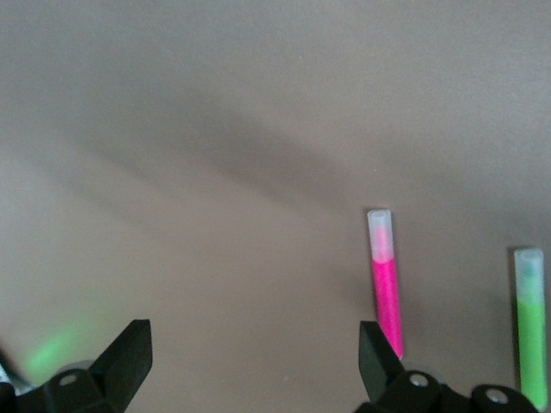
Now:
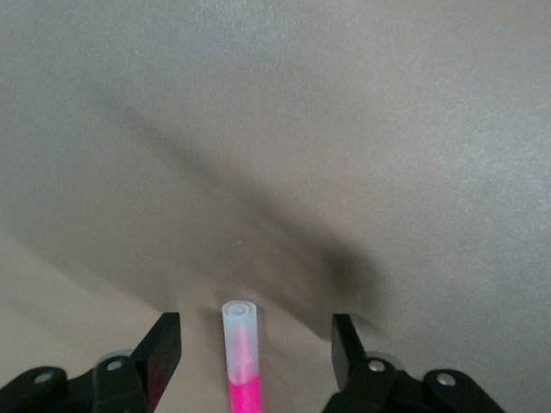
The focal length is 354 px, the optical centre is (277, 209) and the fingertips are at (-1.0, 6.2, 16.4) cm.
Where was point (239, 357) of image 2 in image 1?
[381, 245]
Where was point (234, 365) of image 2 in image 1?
[377, 249]
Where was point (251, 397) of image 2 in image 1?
[390, 274]
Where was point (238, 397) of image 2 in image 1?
[381, 273]
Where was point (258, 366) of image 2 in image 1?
[393, 252]
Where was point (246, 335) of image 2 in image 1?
[387, 233]
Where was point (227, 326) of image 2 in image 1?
[371, 225]
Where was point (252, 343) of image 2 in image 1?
[389, 237]
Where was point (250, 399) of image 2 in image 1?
[390, 275]
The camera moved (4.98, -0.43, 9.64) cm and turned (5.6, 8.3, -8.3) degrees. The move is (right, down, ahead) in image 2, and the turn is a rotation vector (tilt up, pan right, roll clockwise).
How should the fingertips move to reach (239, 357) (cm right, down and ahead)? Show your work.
Match in image 1: (381, 245)
Lens distortion: small
Without the rotation = (381, 245) rotated by (-5.6, -8.3, 8.3) degrees = (320, 290)
Parallax in x = 320 - 239 = 81 px
Pixels from centre = 320 - 277 = 43 px
Depth = (focal length * move right - pixels from centre * move ahead) / parallax = (354 * 4.98 - 43 * 9.64) / 81 = (1762.92 - 414.52) / 81 = 1348.4 / 81 = 16.6 cm
Right of the camera = (x - centre x) * depth / focal length = (239 - 277) * 16.6 / 354 = -1.8 cm
Down from the camera = (y - centre y) * depth / focal length = (357 - 209) * 16.6 / 354 = 6.9 cm
From the fingertips = (right, down, depth) - fingertips = (-1.8, 6.9, 16.6) - (-1.0, 6.2, 16.4) = (-0.8, 0.7, 0.2) cm
Would closing now pinch that exact spot? yes
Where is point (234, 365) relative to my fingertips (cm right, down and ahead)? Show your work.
Match in image 1: (377, 249)
Lens distortion: small
Without the rotation = (377, 249) rotated by (-5.6, -8.3, 8.3) degrees = (316, 293)
Parallax in x = 316 - 234 = 82 px
Pixels from centre = 316 - 277 = 39 px
Depth = (focal length * move right - pixels from centre * move ahead) / parallax = (354 * 4.98 - 39 * 9.64) / 82 = (1762.92 - 375.96) / 82 = 1386.96 / 82 = 16.9 cm
Right of the camera = (x - centre x) * depth / focal length = (234 - 277) * 16.9 / 354 = -2.1 cm
Down from the camera = (y - centre y) * depth / focal length = (365 - 209) * 16.9 / 354 = 7.4 cm
From the fingertips = (right, down, depth) - fingertips = (-2.1, 7.4, 16.9) - (-1.0, 6.2, 16.4) = (-1.1, 1.2, 0.5) cm
Would closing now pinch that exact spot? maybe
